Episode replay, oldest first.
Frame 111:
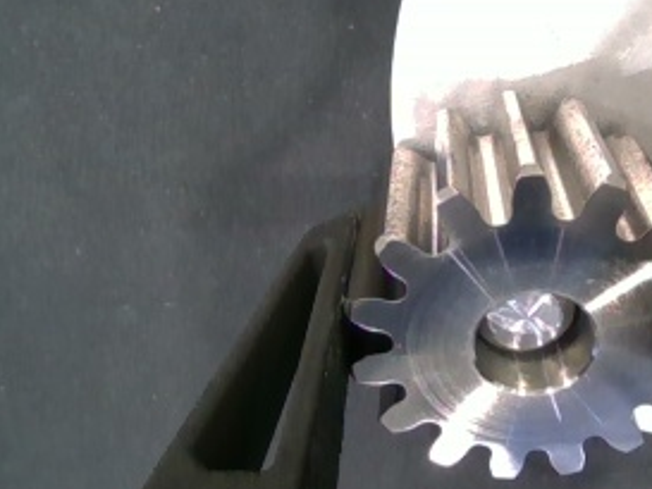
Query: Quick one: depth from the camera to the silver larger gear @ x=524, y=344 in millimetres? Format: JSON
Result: {"answer_mm": 108}
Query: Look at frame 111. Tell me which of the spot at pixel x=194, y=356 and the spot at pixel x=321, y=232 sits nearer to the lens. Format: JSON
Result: {"answer": "spot at pixel x=321, y=232"}
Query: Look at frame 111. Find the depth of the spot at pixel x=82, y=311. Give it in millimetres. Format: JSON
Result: {"answer_mm": 161}
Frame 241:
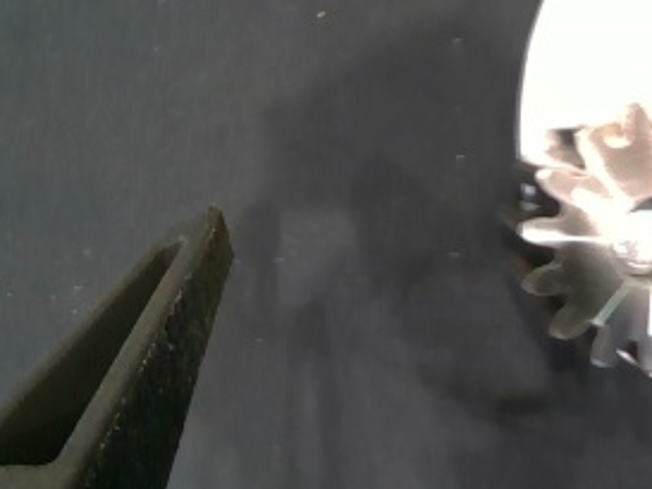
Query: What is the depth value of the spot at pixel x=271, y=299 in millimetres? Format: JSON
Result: {"answer_mm": 178}
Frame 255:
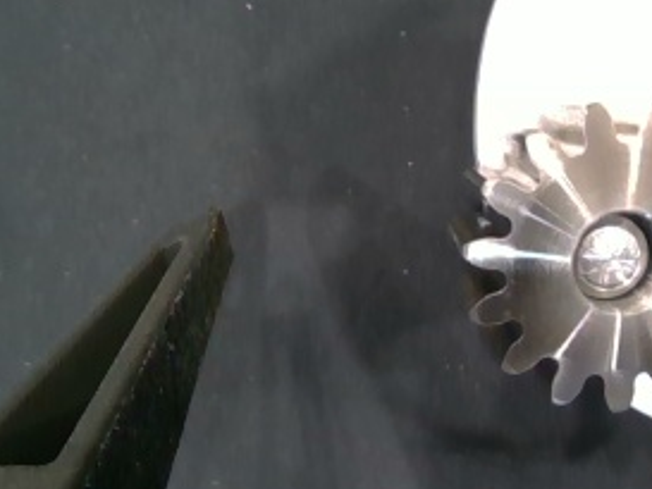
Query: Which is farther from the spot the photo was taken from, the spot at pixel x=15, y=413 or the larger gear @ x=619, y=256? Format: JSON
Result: {"answer": "larger gear @ x=619, y=256"}
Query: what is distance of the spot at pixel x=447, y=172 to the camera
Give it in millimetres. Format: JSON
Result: {"answer_mm": 153}
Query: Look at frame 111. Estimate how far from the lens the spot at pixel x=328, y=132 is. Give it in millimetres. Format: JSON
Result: {"answer_mm": 138}
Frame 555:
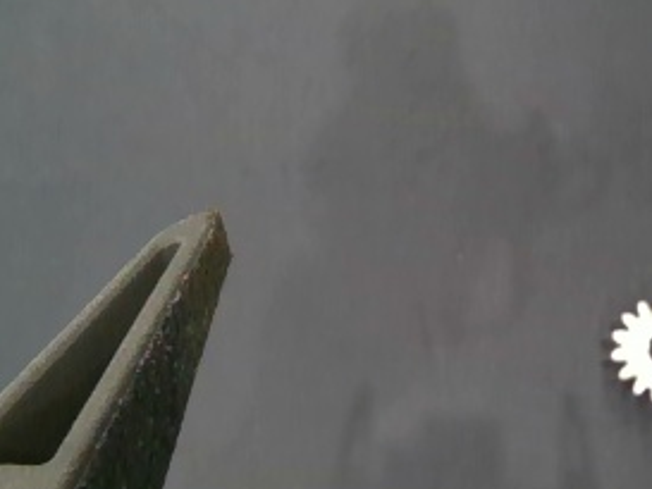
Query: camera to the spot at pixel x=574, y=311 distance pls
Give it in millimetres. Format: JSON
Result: {"answer_mm": 390}
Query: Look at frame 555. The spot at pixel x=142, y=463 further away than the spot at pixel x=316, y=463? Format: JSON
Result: {"answer": false}
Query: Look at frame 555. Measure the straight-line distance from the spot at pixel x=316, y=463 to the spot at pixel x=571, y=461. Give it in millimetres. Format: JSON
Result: {"answer_mm": 130}
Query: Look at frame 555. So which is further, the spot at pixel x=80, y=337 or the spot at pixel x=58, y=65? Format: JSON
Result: {"answer": "spot at pixel x=58, y=65"}
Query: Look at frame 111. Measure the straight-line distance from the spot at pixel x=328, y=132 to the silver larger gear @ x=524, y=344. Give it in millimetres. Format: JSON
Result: {"answer_mm": 53}
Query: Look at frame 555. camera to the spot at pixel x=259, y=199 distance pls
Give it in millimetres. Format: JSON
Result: {"answer_mm": 429}
